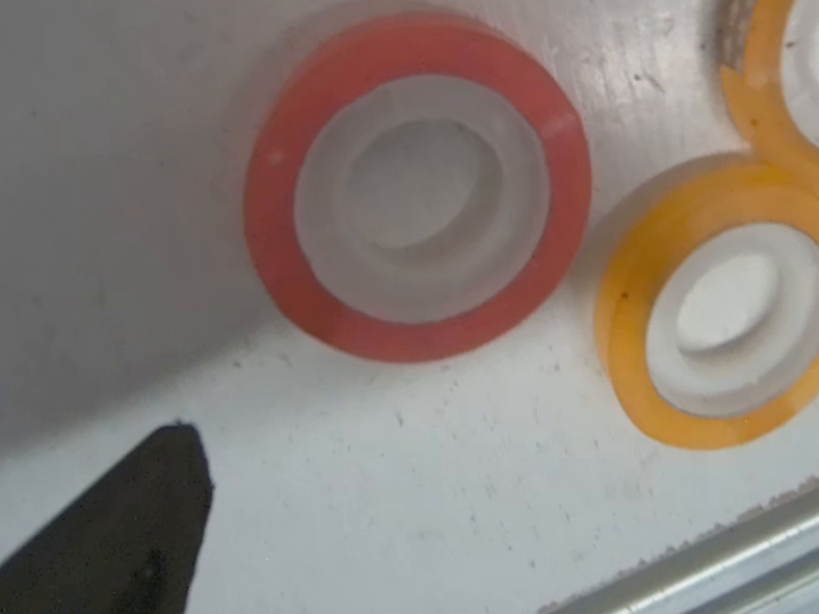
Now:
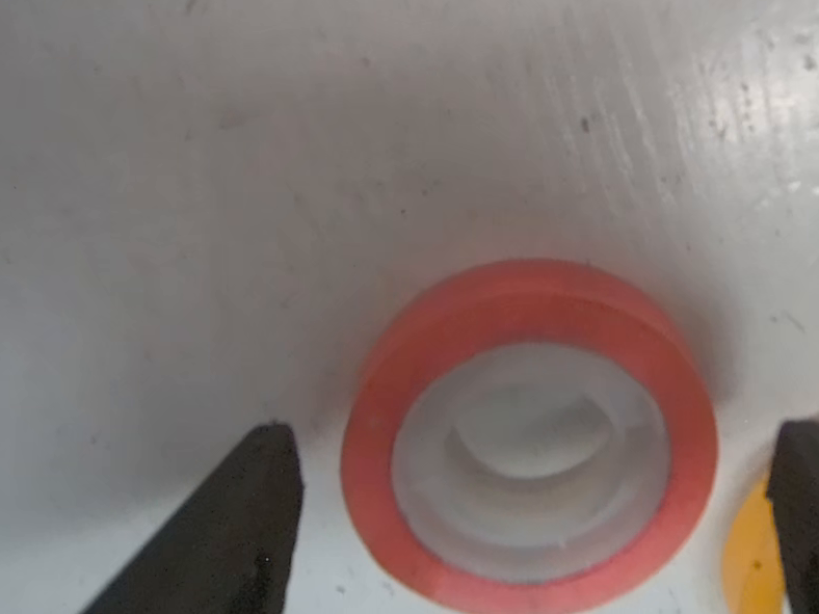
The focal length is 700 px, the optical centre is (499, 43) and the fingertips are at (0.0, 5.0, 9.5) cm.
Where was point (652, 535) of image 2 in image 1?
[536, 267]
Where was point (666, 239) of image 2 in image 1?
out of view
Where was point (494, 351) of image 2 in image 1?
[391, 84]
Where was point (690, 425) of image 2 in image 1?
[567, 155]
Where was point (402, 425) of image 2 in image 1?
[304, 161]
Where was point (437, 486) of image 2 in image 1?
[338, 231]
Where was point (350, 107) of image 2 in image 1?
out of view
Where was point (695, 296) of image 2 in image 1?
[570, 47]
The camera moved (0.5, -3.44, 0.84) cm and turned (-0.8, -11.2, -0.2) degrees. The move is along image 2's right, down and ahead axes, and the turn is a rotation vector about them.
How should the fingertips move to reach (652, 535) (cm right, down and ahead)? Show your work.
In image 1: (536, 267)
Lens distortion: small
Corrected for the turn = (536, 267) rotated by (0.8, 11.2, 0.2) degrees = (675, 263)
Shift in y = 263 - 535 = -272 px
Pixels from centre = 263 - 43 = 220 px
Depth = (focal length * move down - pixels from centre * move ahead) / shift = (700 * (-3.44) - 220 * 0.84) / (-272) = (-2408 - 184.8) / (-272) = -2592.8 / (-272) = 9.5 cm
Right of the camera ≈ 2.0 cm
Down from the camera ≈ 6.3 cm
From the fingertips = (right, down, depth) - fingertips = (2.0, 6.3, 9.5) - (0.0, 5.0, 9.5) = (2.0, 1.3, 0.0) cm
Between the fingers? maybe
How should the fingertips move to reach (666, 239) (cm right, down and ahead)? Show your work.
In image 1: out of view, so can't triangulate
Depth by eye ≈ 10.0 cm
Right of the camera ≈ 2.4 cm
Down from the camera ≈ 2.6 cm
From the fingertips = (right, down, depth) - fingertips = (2.4, 2.6, 10.0) - (0.0, 5.0, 9.5) = (2.4, -2.4, 0.5) cm
Between the fingers? no
